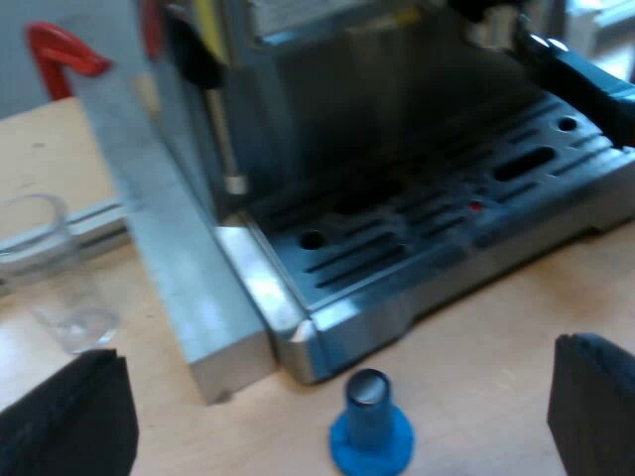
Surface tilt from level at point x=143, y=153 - 1°
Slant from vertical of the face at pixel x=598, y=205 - 9°
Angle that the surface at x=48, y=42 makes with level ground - 60°
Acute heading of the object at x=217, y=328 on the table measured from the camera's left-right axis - 63°
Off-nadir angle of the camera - 45°
